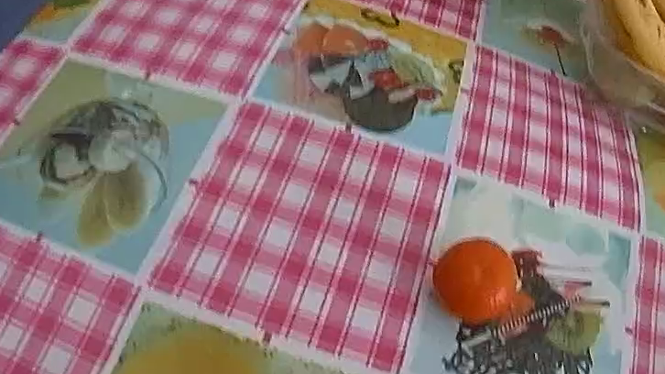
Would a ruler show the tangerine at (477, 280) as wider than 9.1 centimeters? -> no
